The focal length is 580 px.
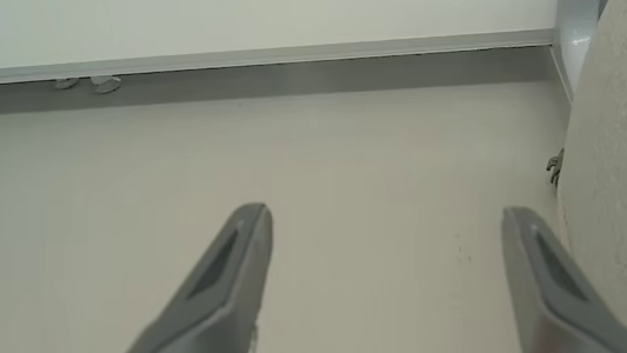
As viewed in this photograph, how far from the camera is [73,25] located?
670 millimetres

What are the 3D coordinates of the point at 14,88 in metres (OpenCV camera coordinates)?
(-0.419, -0.123, 0.846)

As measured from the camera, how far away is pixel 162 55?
0.687 m

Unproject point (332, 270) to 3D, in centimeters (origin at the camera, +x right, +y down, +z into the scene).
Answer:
(1.8, 8.5, 52.2)

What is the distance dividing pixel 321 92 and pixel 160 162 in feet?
0.680

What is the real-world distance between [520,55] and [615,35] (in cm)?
43.4

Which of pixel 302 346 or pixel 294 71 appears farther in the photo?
pixel 294 71

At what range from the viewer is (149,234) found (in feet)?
1.956

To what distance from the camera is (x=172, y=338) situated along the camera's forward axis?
8.1 cm

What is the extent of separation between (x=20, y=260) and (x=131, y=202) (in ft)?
0.390

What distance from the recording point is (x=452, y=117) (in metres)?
0.637

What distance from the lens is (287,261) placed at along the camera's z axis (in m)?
0.539

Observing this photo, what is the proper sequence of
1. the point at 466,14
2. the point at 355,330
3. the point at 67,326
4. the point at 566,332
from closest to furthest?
the point at 566,332 → the point at 355,330 → the point at 67,326 → the point at 466,14

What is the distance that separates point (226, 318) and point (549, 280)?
4.9cm

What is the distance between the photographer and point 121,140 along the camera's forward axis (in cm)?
71.7

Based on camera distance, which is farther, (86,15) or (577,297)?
(86,15)

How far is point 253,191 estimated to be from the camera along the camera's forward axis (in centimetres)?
61.4

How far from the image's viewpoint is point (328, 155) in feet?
2.063

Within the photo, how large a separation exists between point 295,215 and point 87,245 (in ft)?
0.702

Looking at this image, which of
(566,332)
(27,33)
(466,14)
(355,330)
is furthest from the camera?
(27,33)

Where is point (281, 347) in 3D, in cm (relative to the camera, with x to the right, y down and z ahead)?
(-2.5, 14.0, 47.7)

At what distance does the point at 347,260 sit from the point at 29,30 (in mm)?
457

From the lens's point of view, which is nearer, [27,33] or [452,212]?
[452,212]
